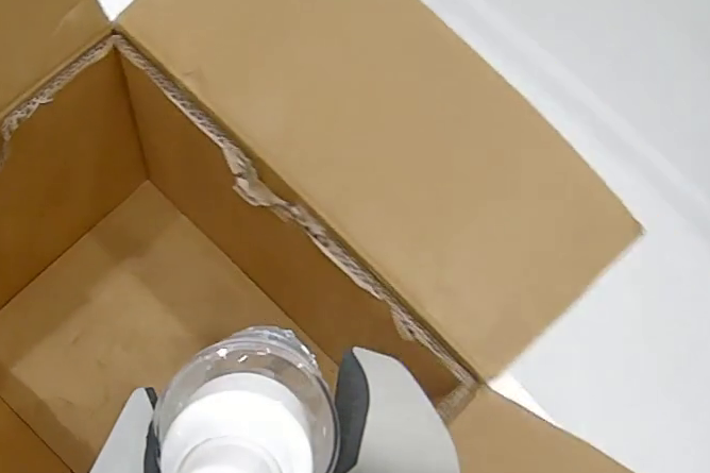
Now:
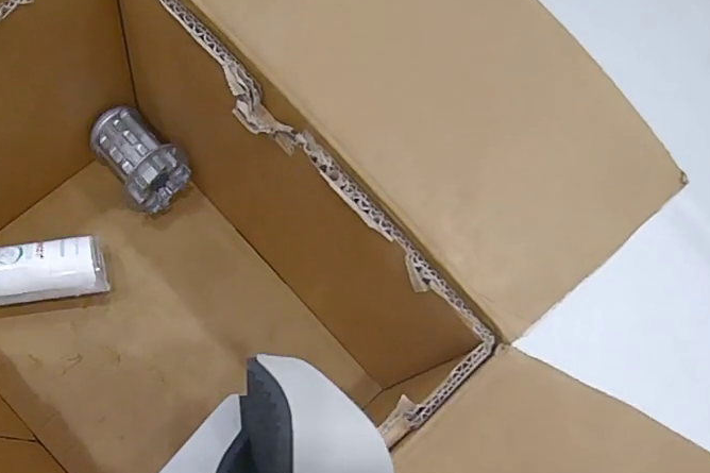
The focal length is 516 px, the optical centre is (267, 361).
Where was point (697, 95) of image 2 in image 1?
[692, 75]
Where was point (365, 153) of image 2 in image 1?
[351, 224]
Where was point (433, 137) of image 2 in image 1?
[411, 206]
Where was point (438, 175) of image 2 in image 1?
[417, 241]
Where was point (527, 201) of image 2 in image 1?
[497, 259]
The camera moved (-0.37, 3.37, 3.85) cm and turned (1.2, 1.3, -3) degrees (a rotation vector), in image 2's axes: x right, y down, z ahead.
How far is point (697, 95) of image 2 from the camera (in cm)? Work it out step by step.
Match in image 1: (692, 75)
Lens distortion: too large to triangulate
Depth ≈ 126.3 cm
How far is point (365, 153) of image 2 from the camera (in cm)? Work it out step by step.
Match in image 1: (351, 224)
Lens distortion: small
With the camera's turn undone = (351, 224) rotated by (-1.2, -1.3, 3) degrees = (345, 240)
Parallax in y = 240 − 153 = 87 px
Pixels from centre = 240 − 361 = -121 px
Depth = (focal length × move down − pixels from centre × move ahead) ÷ parallax = (516 × 3.37 − (-121) × 3.85) ÷ 87 = (1738.92 − (-465.85)) ÷ 87 = 2204.77 ÷ 87 = 25.3 cm
